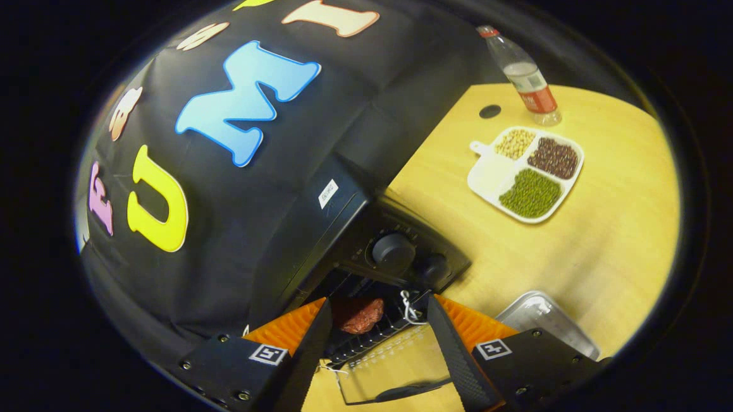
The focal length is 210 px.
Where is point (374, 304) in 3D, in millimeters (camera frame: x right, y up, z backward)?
(9, -142, -231)

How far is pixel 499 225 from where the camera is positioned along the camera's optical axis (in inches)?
8.79

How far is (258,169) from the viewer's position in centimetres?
42.4

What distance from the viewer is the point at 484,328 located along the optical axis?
0.077 m

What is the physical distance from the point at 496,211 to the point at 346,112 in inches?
14.89

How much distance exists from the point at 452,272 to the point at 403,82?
1.542ft

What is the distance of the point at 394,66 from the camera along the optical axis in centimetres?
38.1

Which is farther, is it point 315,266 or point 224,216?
point 224,216

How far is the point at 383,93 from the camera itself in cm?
40.8

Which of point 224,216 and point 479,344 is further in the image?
point 224,216

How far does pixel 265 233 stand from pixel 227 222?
11.3cm

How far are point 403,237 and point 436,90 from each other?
0.472m

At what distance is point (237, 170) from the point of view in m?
0.413

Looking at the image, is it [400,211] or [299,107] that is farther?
[299,107]

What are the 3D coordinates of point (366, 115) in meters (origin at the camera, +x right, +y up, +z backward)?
(-0.002, 0.235, -0.423)

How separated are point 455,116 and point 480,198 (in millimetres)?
278

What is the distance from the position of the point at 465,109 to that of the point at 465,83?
0.433 feet

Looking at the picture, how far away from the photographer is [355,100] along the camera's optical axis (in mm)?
407

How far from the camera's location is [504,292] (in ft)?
0.568

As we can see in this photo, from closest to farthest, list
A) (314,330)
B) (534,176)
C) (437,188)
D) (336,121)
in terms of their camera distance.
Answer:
(314,330), (534,176), (437,188), (336,121)

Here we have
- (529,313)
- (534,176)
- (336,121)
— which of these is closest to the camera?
(529,313)

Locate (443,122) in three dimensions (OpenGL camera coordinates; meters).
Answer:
(0.187, 0.239, -0.440)

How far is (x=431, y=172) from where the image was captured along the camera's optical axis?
38.5cm
